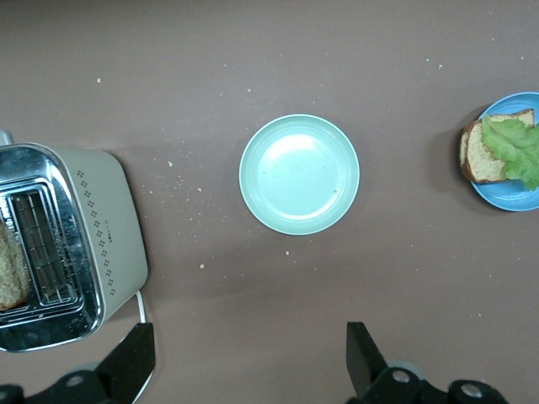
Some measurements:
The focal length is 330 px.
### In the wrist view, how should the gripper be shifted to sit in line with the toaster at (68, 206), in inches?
9.0in left, then 1.6in up

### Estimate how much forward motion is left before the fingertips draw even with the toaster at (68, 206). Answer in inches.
Approx. 8.7in

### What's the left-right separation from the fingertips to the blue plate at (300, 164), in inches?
2.3in right

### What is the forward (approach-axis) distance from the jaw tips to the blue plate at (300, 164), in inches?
Approx. 15.9in

